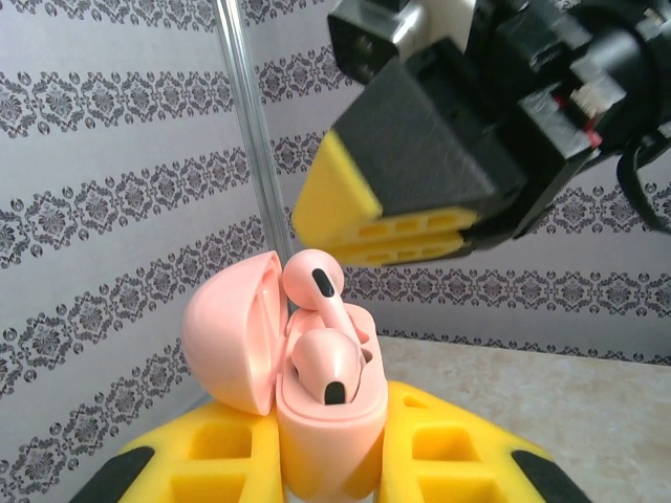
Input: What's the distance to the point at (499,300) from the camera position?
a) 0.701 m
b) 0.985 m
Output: a) 0.701 m
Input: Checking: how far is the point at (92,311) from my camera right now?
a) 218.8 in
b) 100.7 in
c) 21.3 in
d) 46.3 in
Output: c) 21.3 in
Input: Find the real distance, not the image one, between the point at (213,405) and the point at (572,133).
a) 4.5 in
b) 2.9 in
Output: a) 4.5 in
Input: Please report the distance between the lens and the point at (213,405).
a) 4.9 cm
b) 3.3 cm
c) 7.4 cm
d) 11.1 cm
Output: c) 7.4 cm
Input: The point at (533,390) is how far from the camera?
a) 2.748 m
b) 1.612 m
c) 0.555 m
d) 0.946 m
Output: c) 0.555 m
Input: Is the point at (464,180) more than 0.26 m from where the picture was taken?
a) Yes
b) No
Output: b) No
